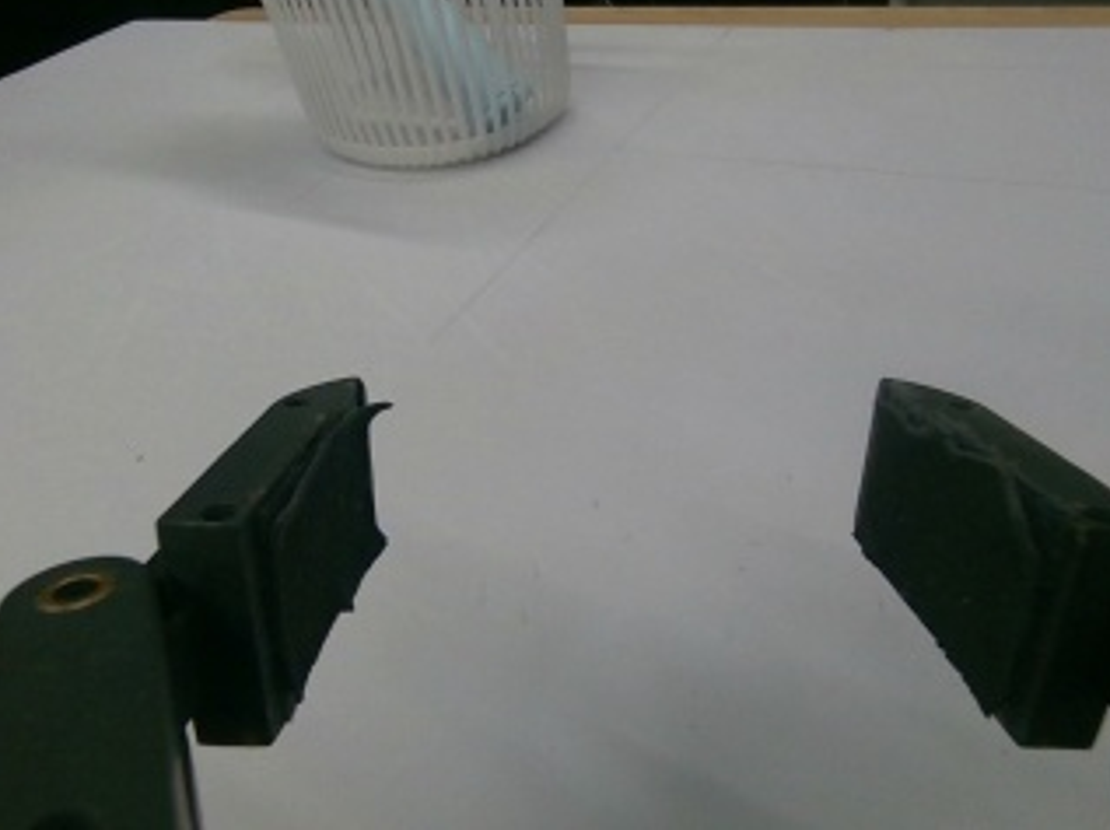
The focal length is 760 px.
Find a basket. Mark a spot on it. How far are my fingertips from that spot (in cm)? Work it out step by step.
Where the fingertips would meet: at (615, 453), depth ≈ 11.2 cm
Basket: at (418, 75), depth ≈ 29.4 cm
Ahead = object depth - fingertip depth = 29.4 - 11.2 = 18.2 cm
Right of the fingertips ≈ -6.2 cm
Down from the fingertips ≈ -13.6 cm
Distance = sqrt(ahead^2 + right^2 + down^2) = sqrt(18.2^2 + (-6.2)^2 + (-13.6)^2) = 23.6 cm
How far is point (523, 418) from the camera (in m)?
0.204
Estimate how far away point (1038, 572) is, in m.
0.072
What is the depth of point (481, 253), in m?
0.270
